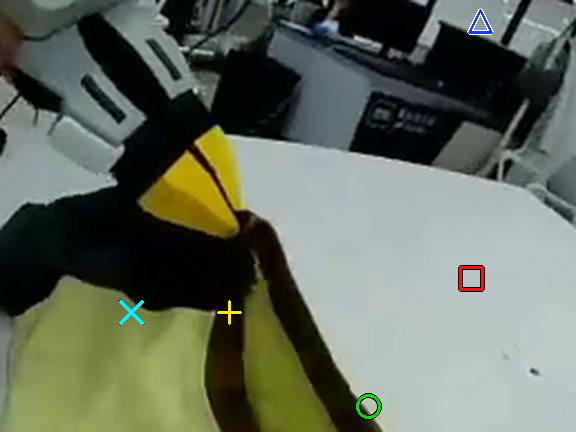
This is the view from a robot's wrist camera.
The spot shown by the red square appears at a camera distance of 0.497 metres.
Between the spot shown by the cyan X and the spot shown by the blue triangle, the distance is 4.005 metres.
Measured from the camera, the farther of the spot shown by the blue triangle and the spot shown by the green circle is the spot shown by the blue triangle.
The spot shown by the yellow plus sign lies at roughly 0.214 metres from the camera.
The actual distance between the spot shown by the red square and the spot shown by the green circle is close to 0.269 metres.
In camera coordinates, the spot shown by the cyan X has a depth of 0.287 metres.
